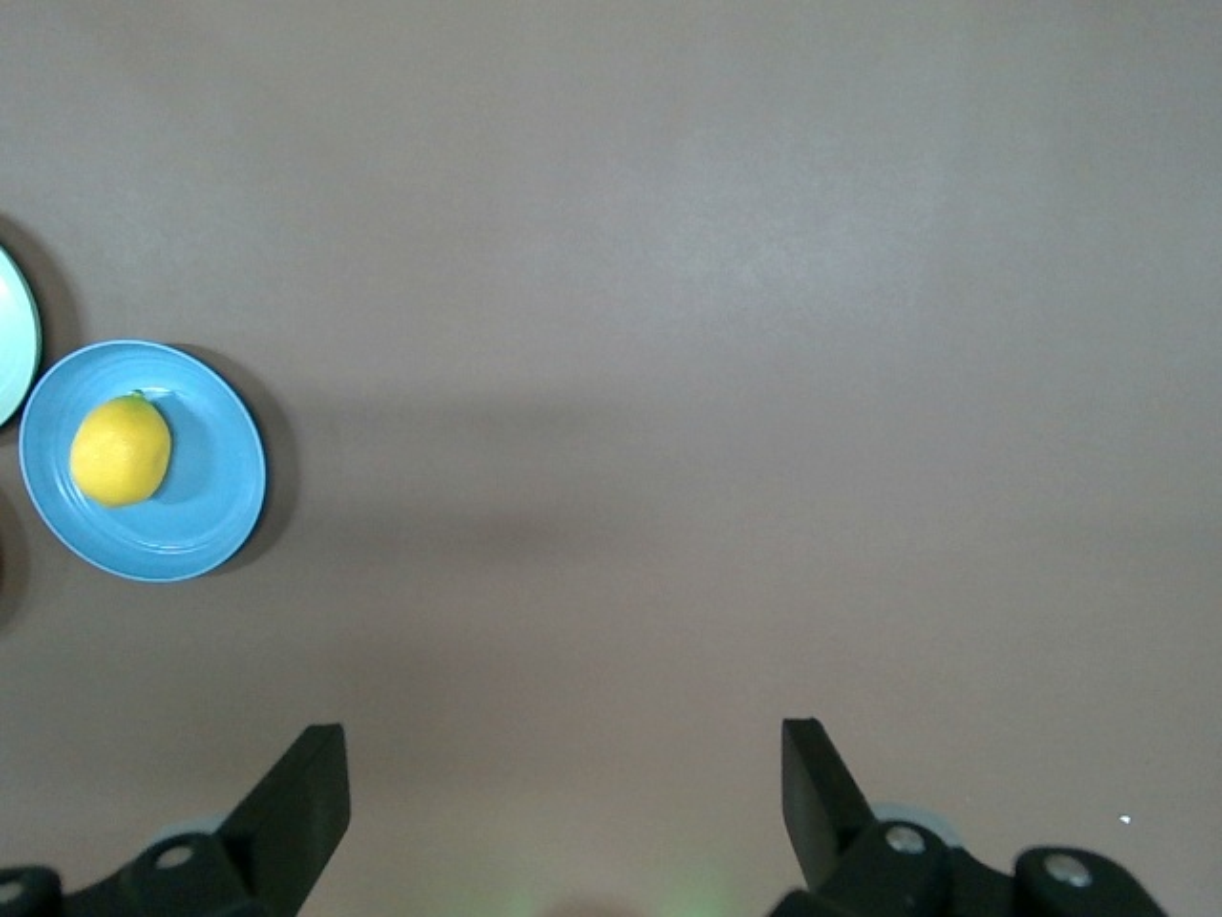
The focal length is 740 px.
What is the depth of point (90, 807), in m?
0.673
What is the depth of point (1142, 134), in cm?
54.1
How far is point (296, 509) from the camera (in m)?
0.614
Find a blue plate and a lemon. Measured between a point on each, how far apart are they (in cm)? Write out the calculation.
Blue plate: at (163, 539), depth ≈ 60.8 cm
Lemon: at (121, 447), depth ≈ 54.7 cm
Offset across the image ≈ 7.5 cm
Depth offset = 60.8 − 54.7 = 6.1 cm
Straight-line distance = √(offset across the image² + depth offset²) = √(7.5² + 6.1²) = 9.7 cm
